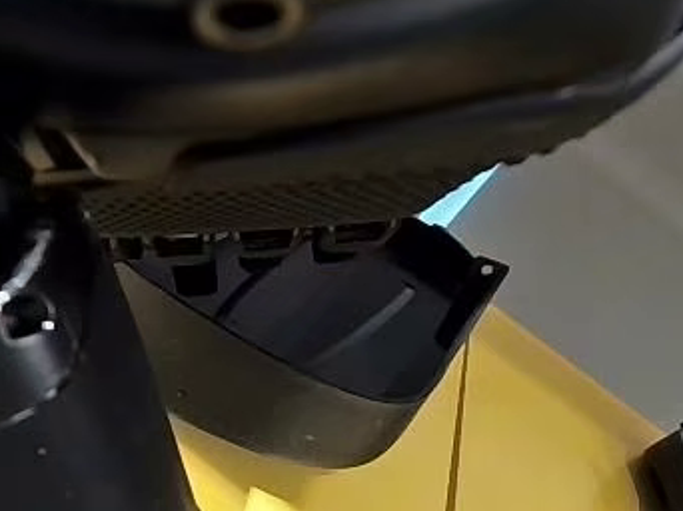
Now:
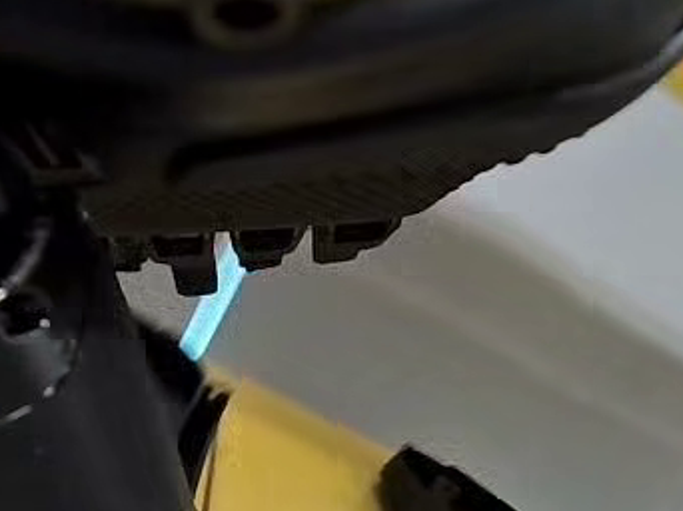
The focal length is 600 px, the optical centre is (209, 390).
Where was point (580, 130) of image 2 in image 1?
on the gripper
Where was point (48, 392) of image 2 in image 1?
on the gripper
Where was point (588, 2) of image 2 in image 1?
on the gripper
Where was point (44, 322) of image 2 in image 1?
on the gripper
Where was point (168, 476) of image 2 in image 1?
on the gripper
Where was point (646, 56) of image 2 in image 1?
on the gripper
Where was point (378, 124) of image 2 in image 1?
on the gripper
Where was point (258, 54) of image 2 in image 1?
on the gripper
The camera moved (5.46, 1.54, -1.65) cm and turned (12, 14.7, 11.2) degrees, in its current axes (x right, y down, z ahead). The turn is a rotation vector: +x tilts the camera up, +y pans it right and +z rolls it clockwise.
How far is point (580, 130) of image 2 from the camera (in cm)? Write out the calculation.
Same point in image 1: it moves with the camera, so can't triangulate
Depth ≈ 5.4 cm
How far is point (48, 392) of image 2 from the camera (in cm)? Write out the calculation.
Same point in image 1: it moves with the camera, so can't triangulate
Depth ≈ 5.5 cm
